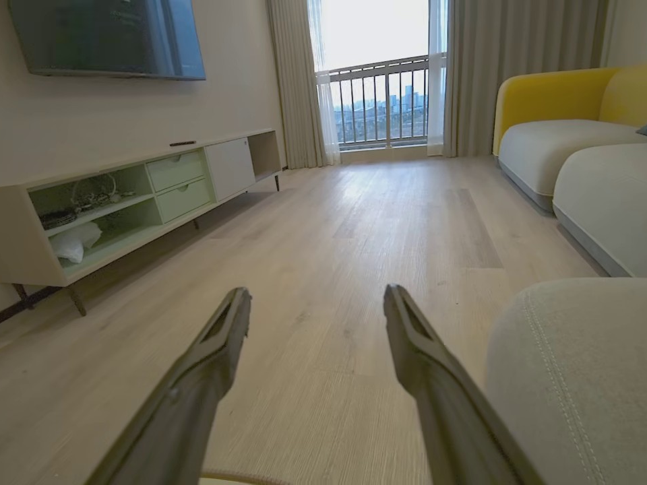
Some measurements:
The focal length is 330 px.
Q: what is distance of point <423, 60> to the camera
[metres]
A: 3.178 m
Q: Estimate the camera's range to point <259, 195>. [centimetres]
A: 271.0 cm
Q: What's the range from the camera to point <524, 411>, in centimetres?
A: 32.6 cm
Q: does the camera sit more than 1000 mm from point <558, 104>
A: yep
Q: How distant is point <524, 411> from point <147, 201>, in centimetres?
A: 159.0 cm
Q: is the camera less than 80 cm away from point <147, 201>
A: nope
